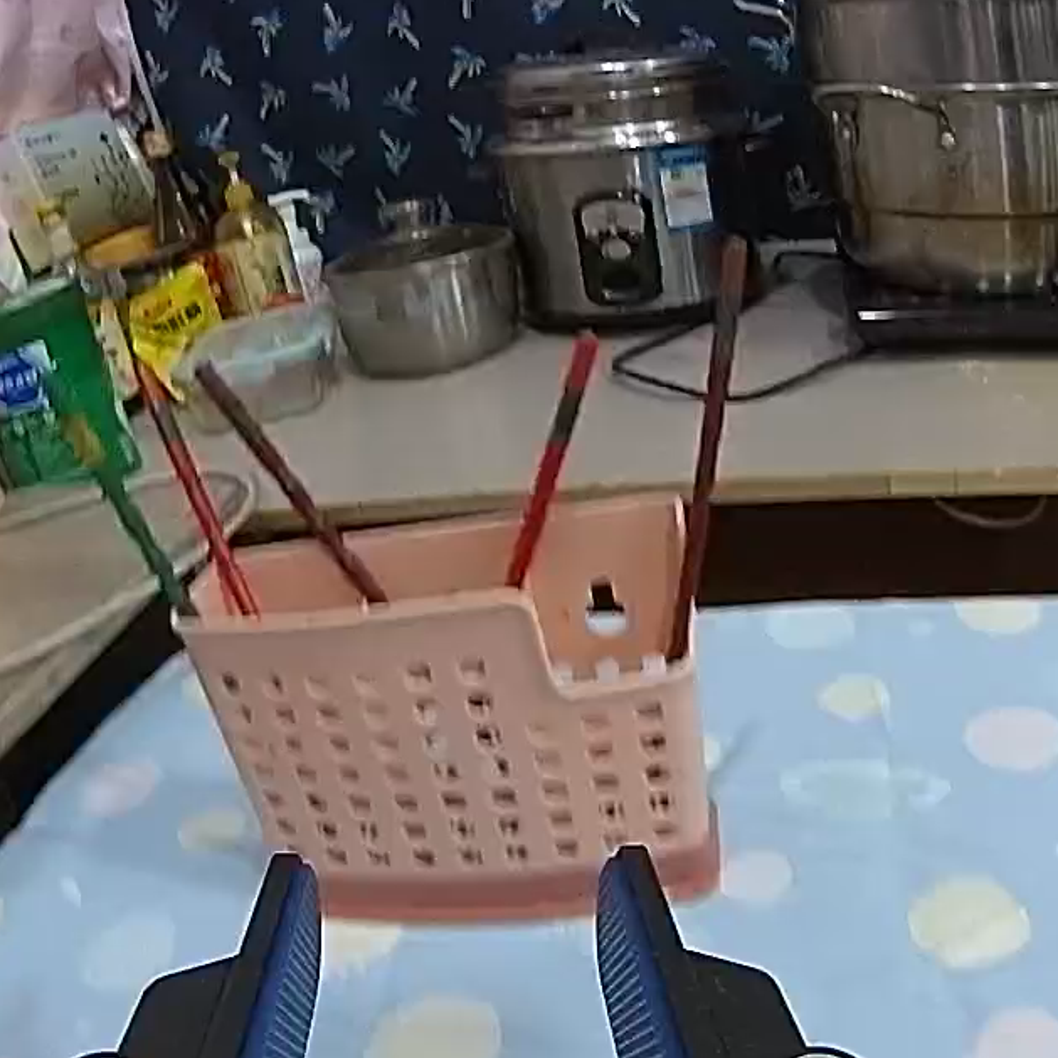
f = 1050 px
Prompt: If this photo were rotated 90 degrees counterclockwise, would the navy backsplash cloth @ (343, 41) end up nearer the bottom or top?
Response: Bottom

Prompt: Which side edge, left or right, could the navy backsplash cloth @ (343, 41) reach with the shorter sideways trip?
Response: Left

